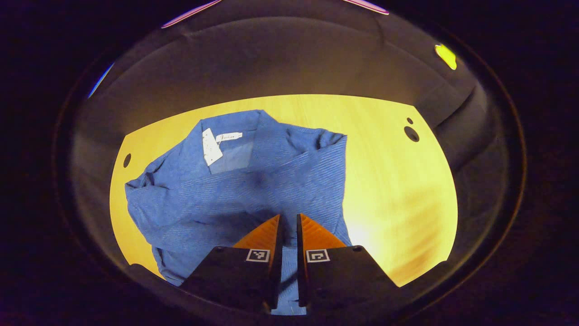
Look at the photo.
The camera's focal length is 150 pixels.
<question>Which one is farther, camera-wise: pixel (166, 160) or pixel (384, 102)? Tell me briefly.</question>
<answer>It would be pixel (384, 102).</answer>
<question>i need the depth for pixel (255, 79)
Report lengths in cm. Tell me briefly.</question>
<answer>The camera is 24.1 centimetres from pixel (255, 79).</answer>
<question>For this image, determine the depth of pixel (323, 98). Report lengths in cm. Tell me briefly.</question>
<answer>It's roughly 31.1 centimetres from the lens.</answer>
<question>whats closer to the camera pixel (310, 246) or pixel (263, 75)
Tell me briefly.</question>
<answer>Going with pixel (310, 246).</answer>
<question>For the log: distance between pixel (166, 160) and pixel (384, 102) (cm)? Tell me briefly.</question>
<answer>About 59.3 centimetres.</answer>
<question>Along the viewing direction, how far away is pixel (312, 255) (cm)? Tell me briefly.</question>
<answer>It's about 6.6 centimetres away.</answer>
